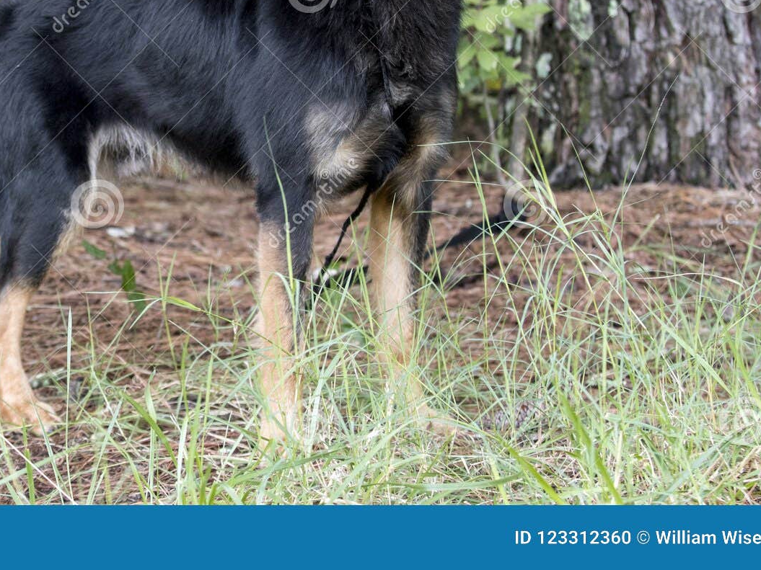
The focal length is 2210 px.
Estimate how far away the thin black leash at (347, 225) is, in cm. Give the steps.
Edge pixels: (371, 185), (320, 275)
Real size ≈ 33.6 cm
Apparent size = √((371 - 320)² + (275 - 185)²) = 103 px
Distance from the camera = focal length · real size / apparent size = 2210 · 33.6 / 103 = 720.9 cm
